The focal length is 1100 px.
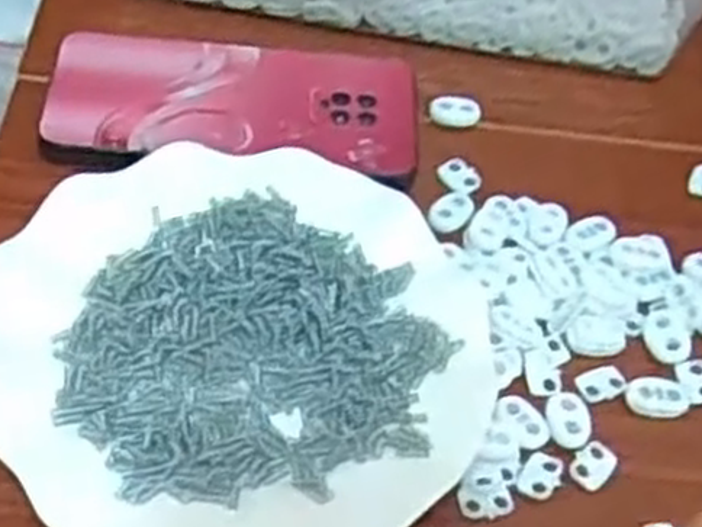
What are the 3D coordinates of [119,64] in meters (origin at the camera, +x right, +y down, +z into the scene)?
(-0.105, -0.090, 0.494)

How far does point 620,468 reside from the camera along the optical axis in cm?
40.6

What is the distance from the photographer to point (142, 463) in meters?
0.368

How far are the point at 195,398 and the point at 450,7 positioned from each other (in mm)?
245

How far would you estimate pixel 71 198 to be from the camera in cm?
42.8

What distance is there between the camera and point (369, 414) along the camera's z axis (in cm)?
39.4

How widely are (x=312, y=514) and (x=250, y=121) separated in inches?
7.55

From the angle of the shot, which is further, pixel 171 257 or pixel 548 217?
pixel 548 217

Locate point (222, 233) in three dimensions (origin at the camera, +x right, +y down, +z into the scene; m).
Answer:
(-0.051, -0.012, 0.432)

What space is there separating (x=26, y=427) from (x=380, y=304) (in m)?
0.141

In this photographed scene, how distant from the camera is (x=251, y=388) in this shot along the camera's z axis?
39.9 cm

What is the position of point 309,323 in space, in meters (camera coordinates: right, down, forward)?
(-0.016, 0.022, 0.416)

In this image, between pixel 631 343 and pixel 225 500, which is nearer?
pixel 225 500

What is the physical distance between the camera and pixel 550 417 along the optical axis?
41.4cm

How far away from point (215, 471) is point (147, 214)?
118 mm

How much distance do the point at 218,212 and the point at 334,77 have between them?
104mm

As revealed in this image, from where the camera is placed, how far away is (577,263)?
460 millimetres

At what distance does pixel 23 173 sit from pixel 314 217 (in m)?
0.128

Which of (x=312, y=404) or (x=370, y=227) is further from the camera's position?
(x=370, y=227)

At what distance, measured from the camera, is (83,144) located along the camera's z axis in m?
0.464

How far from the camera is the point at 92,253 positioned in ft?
1.386

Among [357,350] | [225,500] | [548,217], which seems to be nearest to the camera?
[225,500]

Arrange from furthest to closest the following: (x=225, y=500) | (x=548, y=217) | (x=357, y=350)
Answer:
(x=548, y=217), (x=357, y=350), (x=225, y=500)
